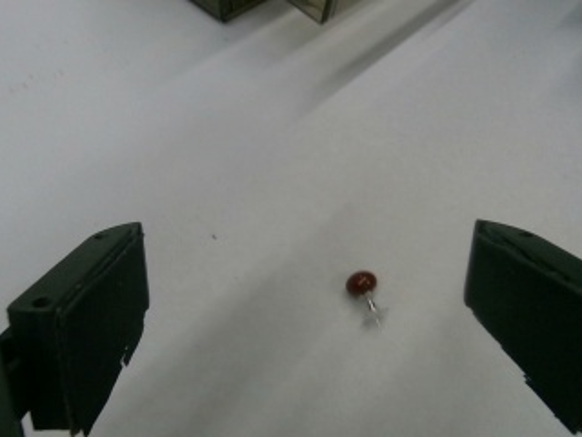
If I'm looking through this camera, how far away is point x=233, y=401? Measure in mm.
Approximately 126 mm.
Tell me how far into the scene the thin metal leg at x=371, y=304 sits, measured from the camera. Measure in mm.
Roughly 148 mm from the viewpoint.
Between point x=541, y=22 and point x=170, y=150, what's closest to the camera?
Point x=170, y=150, by the look of it.
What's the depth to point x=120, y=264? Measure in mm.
Roughly 79 mm from the viewpoint.
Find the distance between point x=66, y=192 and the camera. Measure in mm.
159 mm from the camera.
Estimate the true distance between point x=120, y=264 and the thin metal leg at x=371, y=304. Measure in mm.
Around 97 mm.
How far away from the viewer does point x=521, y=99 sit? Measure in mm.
Roughly 215 mm from the viewpoint.
